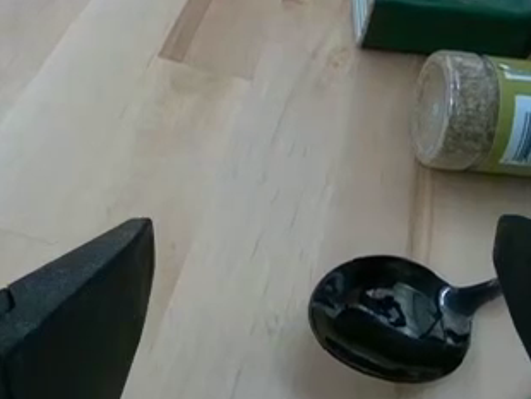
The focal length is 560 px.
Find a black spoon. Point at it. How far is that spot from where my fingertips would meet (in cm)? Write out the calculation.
Where the fingertips would meet: at (327, 239), depth ≈ 11.0 cm
Black spoon: at (391, 315), depth ≈ 15.9 cm
Forward = object depth - fingertip depth = 15.9 - 11.0 = 4.9 cm
Right of the fingertips ≈ 2.3 cm
Down from the fingertips ≈ 3.1 cm
Straight-line distance = sqrt(forward^2 + right^2 + down^2) = sqrt(4.9^2 + 2.3^2 + 3.1^2) = 6.2 cm
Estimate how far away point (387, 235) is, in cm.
20.4
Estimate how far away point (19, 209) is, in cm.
19.5
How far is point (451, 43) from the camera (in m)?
0.254
